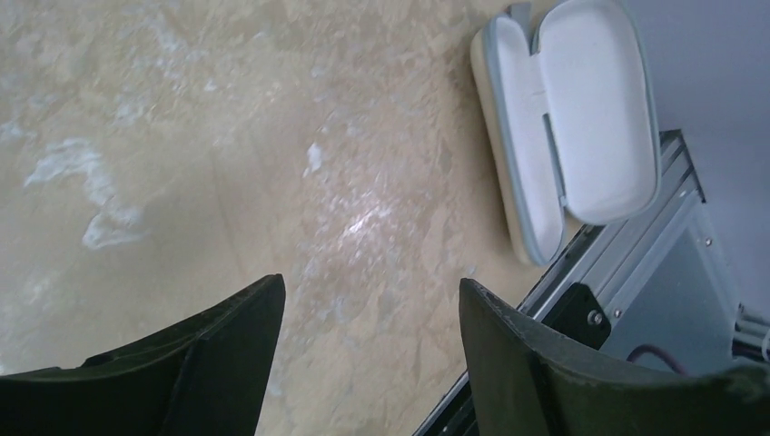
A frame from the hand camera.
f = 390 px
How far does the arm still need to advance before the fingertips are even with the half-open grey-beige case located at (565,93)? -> 210 mm
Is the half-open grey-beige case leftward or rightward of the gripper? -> right
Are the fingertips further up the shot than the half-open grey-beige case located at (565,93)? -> no
